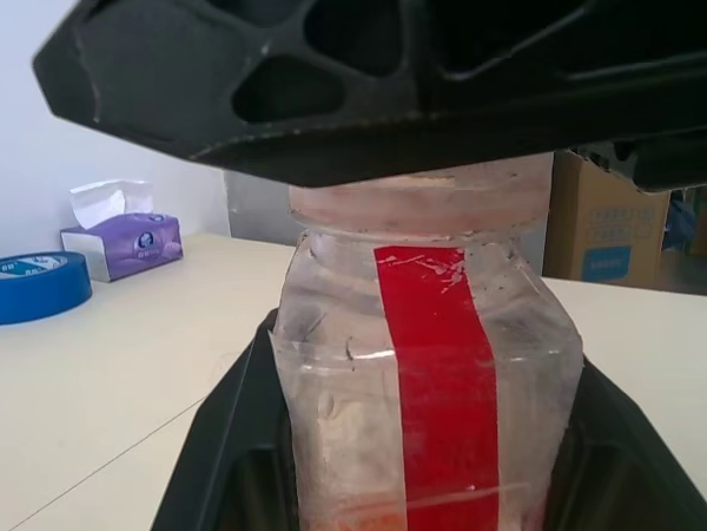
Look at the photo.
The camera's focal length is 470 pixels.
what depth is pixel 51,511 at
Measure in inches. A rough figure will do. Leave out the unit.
10

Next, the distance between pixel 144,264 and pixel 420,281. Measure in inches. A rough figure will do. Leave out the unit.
25

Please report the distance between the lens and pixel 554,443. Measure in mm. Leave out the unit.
61

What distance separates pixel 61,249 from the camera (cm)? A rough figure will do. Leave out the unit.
63

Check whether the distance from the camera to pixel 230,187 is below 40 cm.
No

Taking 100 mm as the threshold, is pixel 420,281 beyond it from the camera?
No

